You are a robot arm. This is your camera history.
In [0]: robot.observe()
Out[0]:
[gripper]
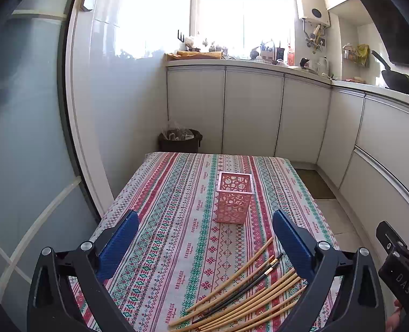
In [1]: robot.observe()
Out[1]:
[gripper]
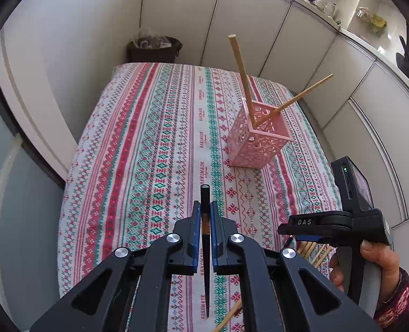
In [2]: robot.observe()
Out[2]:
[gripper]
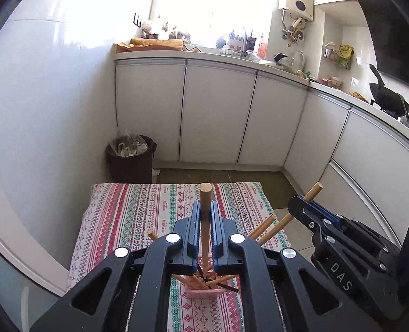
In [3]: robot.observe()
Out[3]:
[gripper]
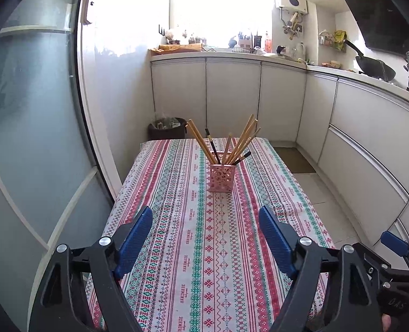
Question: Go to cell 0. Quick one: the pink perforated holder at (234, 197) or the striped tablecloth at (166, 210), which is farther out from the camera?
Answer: The striped tablecloth

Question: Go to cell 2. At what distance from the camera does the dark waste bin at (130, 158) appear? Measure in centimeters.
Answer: 72.4 cm

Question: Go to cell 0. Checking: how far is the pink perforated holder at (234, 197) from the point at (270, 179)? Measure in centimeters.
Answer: 27.1 cm

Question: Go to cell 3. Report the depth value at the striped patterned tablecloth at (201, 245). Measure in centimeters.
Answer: 34.3 cm

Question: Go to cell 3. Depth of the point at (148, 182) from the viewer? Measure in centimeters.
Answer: 52.8 cm

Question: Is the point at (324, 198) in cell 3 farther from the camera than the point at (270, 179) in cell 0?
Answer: Yes

